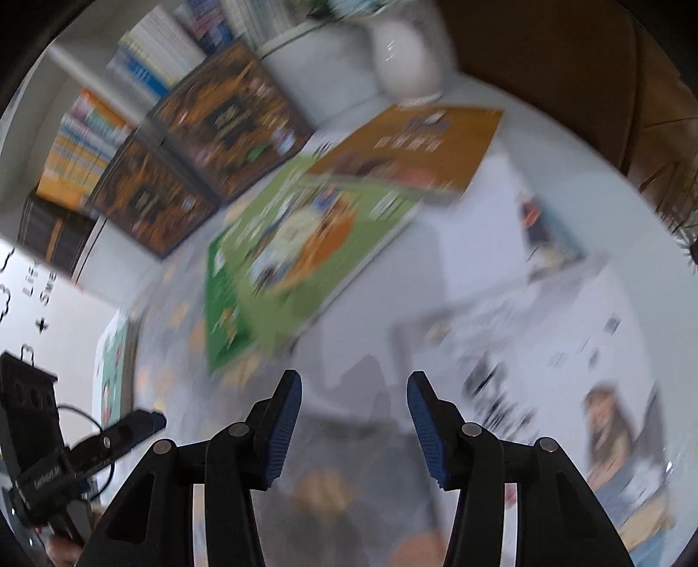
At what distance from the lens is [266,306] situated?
0.753 ft

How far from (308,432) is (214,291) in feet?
0.721

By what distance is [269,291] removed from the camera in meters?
0.234

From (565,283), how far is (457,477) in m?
0.157

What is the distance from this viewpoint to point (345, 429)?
0.183 m

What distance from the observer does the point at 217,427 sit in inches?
9.41

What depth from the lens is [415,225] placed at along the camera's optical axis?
0.205 metres

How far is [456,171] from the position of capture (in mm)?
194

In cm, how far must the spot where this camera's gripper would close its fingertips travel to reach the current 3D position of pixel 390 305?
7.6

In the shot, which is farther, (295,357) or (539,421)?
(295,357)

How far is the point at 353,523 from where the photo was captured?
0.153 meters

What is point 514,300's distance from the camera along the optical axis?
0.152m

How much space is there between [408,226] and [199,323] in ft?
0.918

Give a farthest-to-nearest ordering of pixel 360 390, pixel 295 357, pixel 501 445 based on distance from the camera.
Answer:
pixel 295 357
pixel 360 390
pixel 501 445

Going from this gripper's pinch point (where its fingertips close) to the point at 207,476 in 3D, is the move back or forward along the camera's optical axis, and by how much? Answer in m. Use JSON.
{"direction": "back", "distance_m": 0.076}

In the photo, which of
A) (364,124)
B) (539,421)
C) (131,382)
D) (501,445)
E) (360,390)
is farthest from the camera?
(131,382)

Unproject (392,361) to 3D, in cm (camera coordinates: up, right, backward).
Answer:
(-3.5, 2.7, -17.5)

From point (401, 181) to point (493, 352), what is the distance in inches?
5.89

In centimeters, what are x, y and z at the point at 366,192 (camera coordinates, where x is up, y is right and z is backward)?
(9.8, 1.2, -21.4)

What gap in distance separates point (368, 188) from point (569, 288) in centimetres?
17.9

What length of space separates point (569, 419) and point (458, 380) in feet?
0.263

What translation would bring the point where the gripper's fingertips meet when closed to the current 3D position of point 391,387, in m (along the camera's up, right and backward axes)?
(-0.016, 0.026, -0.043)

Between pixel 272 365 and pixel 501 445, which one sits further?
pixel 272 365

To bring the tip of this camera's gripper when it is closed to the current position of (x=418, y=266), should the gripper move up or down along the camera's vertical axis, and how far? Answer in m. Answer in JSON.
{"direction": "up", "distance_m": 0.067}

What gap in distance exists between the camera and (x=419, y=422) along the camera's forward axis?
94 mm

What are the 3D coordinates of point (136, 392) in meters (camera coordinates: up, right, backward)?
(-0.149, -0.379, -0.348)

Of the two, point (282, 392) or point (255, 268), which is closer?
point (282, 392)
